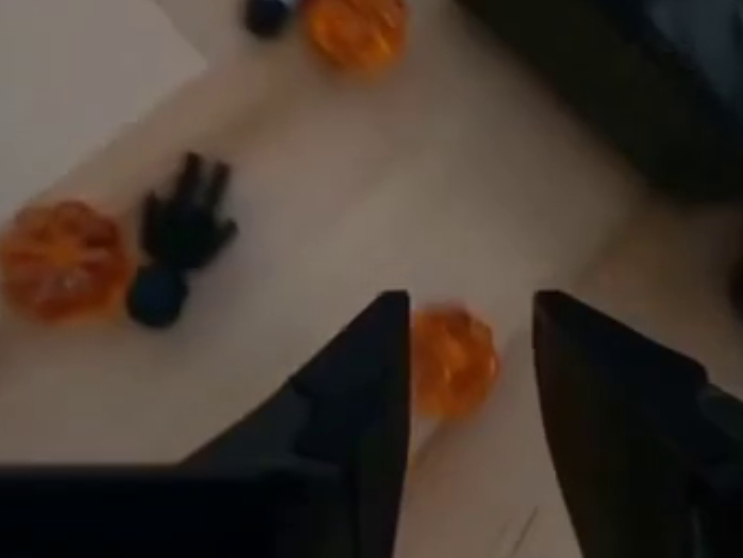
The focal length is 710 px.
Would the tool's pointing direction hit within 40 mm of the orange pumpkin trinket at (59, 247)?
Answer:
no
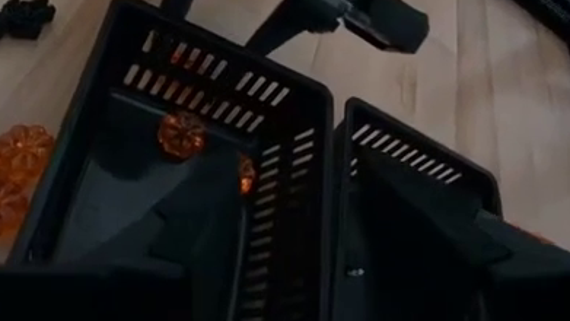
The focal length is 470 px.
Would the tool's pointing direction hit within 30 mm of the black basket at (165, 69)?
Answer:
no
